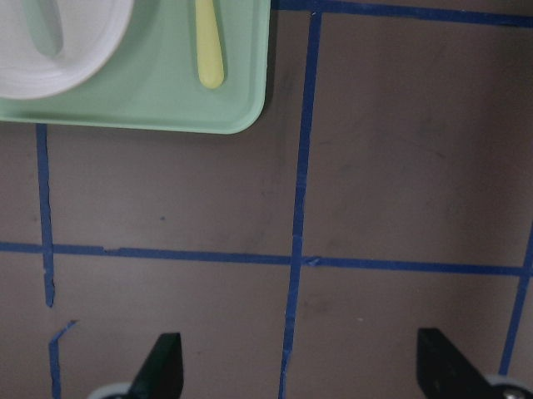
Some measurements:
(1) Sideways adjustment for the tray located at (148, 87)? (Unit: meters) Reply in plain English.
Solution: Centering the tool tip on the tray located at (148, 87) calls for a sideways translation of 0.120 meters left.
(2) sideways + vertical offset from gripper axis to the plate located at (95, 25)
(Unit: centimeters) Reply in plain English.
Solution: Aligning the claw with the plate located at (95, 25) in the gripper's own frame takes 16.0 centimeters left and 18.8 centimeters up.
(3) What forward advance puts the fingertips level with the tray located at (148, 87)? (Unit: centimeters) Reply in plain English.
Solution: Moving straight along its axis, the tool tip reaches the level of the tray located at (148, 87) after 19.6 centimeters.
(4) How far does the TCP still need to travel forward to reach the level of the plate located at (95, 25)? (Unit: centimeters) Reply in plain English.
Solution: The gripper's remaining advance to be level with the plate located at (95, 25) is 18.5 centimeters.
